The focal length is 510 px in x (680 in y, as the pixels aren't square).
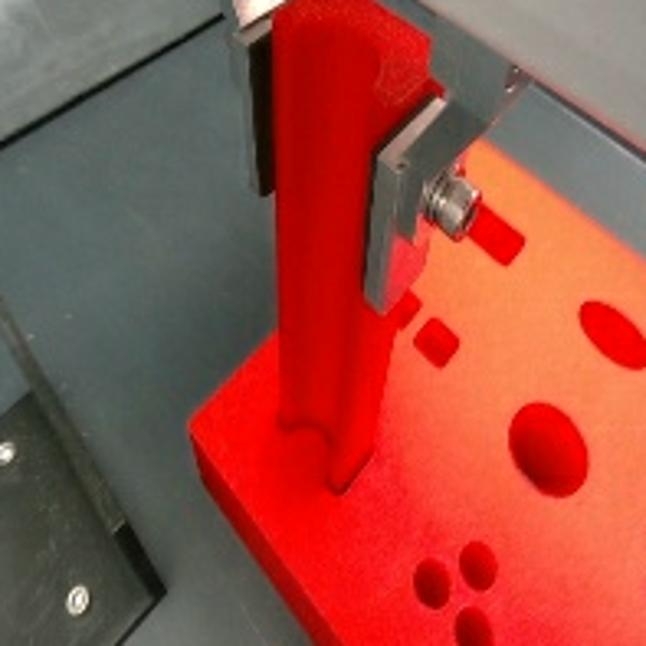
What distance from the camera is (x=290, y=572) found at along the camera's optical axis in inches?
8.05

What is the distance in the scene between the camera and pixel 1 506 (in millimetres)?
251

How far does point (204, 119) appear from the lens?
1.317 ft

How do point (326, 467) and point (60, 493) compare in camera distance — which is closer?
point (326, 467)

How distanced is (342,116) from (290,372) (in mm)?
97

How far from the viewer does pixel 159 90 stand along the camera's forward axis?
416mm

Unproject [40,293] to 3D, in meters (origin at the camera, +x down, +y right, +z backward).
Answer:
(-0.014, -0.180, -0.320)

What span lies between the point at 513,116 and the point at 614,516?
27.9 cm

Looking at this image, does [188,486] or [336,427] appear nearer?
[336,427]

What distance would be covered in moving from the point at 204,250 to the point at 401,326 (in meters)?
0.149

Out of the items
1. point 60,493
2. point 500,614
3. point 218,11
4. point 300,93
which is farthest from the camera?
point 218,11

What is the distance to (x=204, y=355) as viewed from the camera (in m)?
0.305

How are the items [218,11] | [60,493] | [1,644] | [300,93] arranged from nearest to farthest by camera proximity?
1. [300,93]
2. [1,644]
3. [60,493]
4. [218,11]

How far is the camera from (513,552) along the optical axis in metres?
0.213

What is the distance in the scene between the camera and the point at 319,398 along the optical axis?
20.9 cm

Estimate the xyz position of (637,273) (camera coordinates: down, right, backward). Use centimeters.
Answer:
(-2.0, 17.3, -28.4)

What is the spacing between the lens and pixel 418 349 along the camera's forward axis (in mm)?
257

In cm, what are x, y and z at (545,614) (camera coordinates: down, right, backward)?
(8.6, 8.7, -20.2)

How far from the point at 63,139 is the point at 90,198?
0.190 ft

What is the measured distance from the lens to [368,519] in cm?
21.5

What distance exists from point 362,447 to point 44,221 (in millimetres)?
263

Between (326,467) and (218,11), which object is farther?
(218,11)

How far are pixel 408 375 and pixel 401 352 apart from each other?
0.010 m
